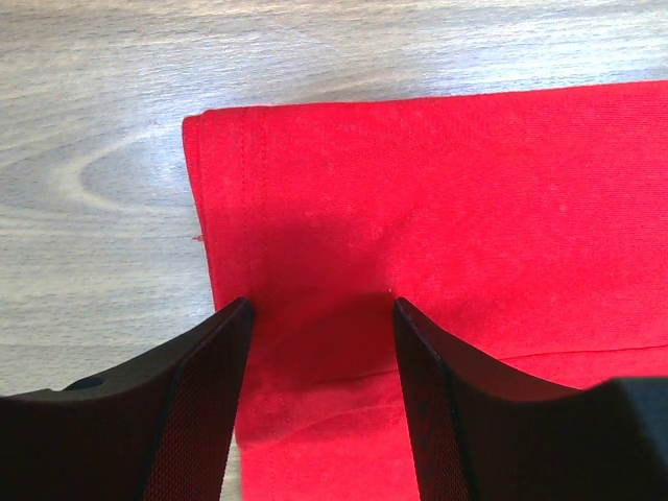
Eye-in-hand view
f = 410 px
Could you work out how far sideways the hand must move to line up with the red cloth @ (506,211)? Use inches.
2.6 inches right
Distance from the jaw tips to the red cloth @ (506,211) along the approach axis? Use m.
About 0.021 metres
